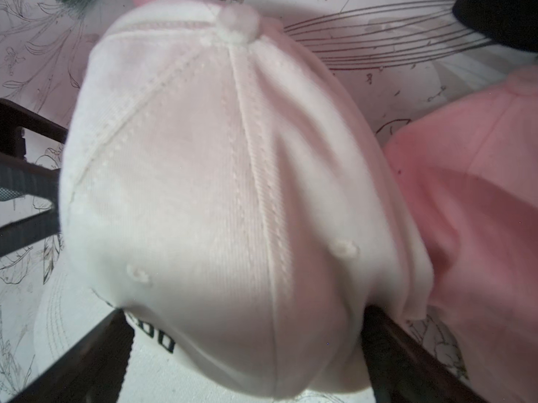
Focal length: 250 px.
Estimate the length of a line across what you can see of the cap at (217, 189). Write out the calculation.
Physical size ~ 12.6 cm
Edge pixels: (91, 52), (359, 343)
Size in pixels = sqrt((359 - 91)**2 + (343 - 52)**2) = 396 px
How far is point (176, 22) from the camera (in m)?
0.073
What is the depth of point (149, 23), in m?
0.075
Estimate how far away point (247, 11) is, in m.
0.069
